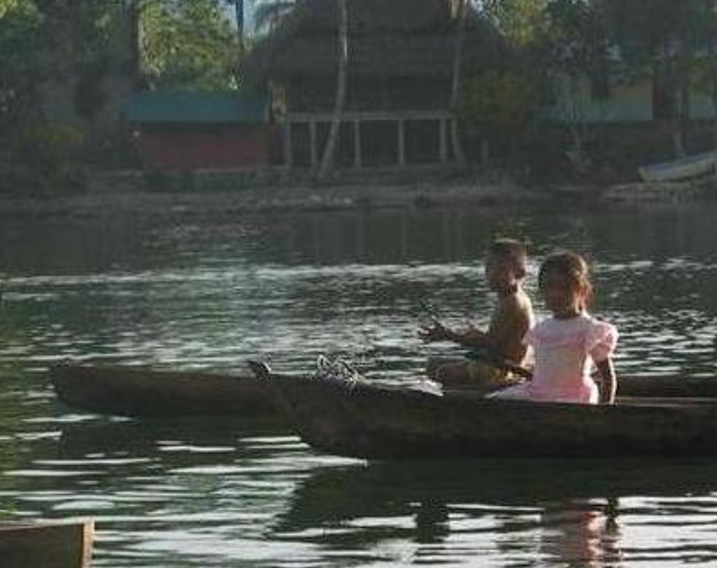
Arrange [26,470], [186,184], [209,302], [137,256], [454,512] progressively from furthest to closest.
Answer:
[186,184] → [137,256] → [209,302] → [26,470] → [454,512]

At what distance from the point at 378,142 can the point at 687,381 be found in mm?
39663

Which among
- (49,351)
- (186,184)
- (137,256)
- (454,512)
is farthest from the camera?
(186,184)

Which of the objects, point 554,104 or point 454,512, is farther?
point 554,104

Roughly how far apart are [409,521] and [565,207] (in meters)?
34.8

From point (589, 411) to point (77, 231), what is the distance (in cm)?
3120

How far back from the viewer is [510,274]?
1153 centimetres

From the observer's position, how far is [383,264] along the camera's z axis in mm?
30554

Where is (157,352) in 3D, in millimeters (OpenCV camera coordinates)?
(-1586, 545, 19293)

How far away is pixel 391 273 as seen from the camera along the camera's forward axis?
28.7 m

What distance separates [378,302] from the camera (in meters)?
24.2

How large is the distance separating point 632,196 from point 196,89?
14.1m

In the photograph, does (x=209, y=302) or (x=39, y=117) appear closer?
(x=209, y=302)

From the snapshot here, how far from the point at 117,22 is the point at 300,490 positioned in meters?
45.5

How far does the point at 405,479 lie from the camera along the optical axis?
38.1 feet

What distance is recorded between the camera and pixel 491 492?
11.2 meters

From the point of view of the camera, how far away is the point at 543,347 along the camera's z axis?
1133 cm

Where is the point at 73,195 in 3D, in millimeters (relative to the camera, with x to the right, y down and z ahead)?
(-5632, -1759, 48562)

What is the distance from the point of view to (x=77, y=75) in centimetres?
5401

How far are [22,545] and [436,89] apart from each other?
141 feet

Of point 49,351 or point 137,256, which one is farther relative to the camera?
point 137,256

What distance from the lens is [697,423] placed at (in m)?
11.4

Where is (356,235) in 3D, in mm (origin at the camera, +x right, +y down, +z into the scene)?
(-27, -766, 38078)
